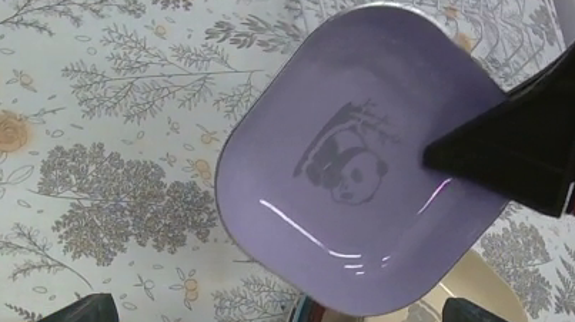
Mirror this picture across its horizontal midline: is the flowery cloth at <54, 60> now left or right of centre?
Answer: left
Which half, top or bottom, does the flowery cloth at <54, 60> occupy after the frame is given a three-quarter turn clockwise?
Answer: bottom
